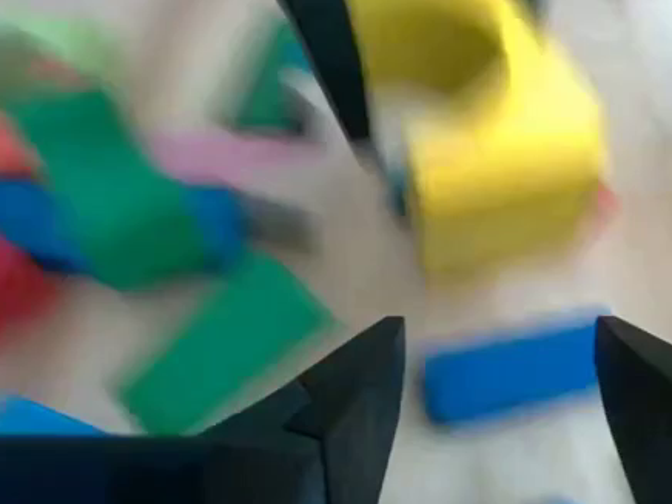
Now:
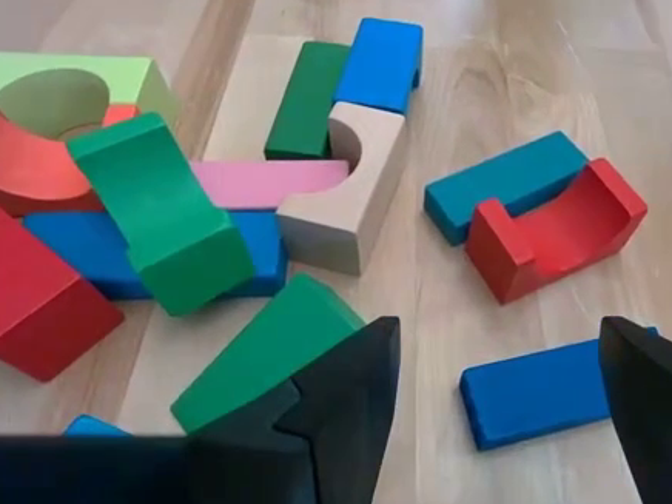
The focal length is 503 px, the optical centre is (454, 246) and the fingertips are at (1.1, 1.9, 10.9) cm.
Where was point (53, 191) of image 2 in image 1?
out of view
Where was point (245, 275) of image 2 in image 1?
[196, 253]
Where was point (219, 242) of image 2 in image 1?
[172, 220]
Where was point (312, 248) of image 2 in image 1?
[266, 227]
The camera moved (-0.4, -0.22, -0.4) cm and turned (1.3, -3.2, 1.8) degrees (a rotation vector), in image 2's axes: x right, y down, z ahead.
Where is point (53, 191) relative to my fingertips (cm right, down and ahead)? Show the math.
In image 1: out of view, so can't triangulate
Depth by eye ≈ 18.6 cm
Right of the camera ≈ -15.1 cm
Down from the camera ≈ -2.0 cm
From the fingertips = (right, down, depth) − fingertips = (-15.1, -2.0, 18.6) − (1.1, 1.9, 10.9) = (-16.2, -3.9, 7.7) cm
Between the fingers? no
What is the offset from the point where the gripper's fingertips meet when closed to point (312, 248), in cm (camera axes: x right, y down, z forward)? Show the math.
In image 1: (266, 227)
Lens distortion: small
Corrected for the turn = (266, 227) rotated by (-1.3, 3.2, -1.8) degrees = (297, 244)
Parallax in x = 297 − 312 = -15 px
Pixels from centre = 297 − 454 = -157 px
Depth = (focal length × move right − pixels from centre × move ahead) / parallax = (503 × (-0.4) − (-157) × (-0.4)) / (-15) = (-201.2 − 62.8) / (-15) = -264 / (-15) = 17.6 cm
Right of the camera = (x − centre x) × depth / focal length = (312 − 454) × 17.6 / 503 = -5.0 cm
Down from the camera = (y − centre y) × depth / focal length = (248 − 246) × 17.6 / 503 = 0.1 cm
From the fingertips = (right, down, depth) − fingertips = (-5.0, 0.1, 17.6) − (1.1, 1.9, 10.9) = (-6.1, -1.8, 6.7) cm
Between the fingers? no
